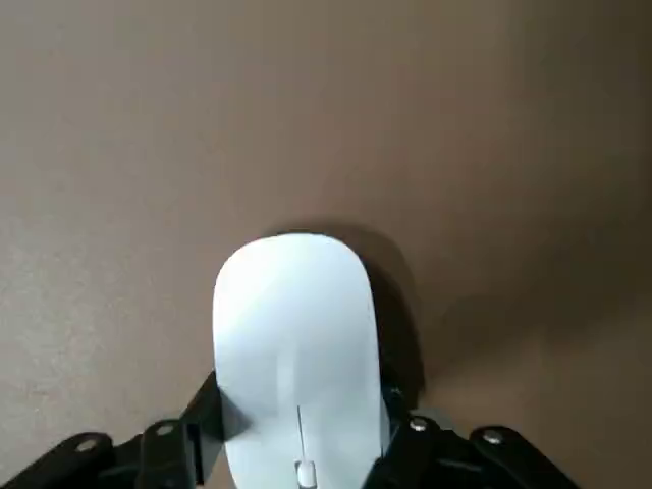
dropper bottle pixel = Not in this picture.
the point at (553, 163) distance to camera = 15 centimeters.
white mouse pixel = (293, 325)
